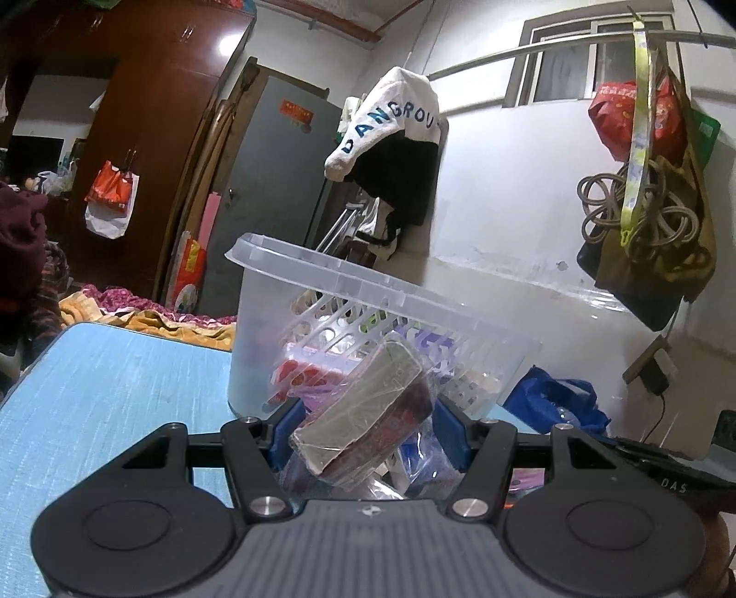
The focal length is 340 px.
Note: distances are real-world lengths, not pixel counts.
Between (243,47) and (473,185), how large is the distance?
2227 millimetres

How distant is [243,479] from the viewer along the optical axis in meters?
0.070

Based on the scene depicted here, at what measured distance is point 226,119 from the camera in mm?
2107

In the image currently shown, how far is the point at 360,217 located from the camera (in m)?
1.803

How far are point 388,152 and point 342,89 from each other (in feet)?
6.344

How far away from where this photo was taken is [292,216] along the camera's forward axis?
2.535 metres

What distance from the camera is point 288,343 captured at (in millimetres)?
229

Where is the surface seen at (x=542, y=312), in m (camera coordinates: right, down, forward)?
(0.476, -0.040, 0.853)

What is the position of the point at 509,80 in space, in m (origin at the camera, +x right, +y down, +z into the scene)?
(0.573, -0.998, 1.033)

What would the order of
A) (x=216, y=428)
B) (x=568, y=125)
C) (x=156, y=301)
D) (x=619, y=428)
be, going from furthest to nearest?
(x=156, y=301) → (x=568, y=125) → (x=619, y=428) → (x=216, y=428)

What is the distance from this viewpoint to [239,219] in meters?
2.336

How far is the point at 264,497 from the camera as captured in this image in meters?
0.065

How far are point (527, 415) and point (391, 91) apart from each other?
1.206m

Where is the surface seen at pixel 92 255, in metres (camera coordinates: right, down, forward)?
(-1.761, -0.456, 1.633)

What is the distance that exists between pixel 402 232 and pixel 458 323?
1321 mm

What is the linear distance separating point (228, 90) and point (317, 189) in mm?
1156

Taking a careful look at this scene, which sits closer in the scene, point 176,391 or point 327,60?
point 176,391

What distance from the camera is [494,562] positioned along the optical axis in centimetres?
4.6

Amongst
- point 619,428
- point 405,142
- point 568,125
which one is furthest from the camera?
point 405,142

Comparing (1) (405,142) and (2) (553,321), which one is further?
(1) (405,142)

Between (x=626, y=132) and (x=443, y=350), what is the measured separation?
29.01 inches

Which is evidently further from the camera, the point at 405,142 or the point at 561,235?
the point at 405,142

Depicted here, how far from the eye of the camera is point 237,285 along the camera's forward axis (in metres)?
2.472
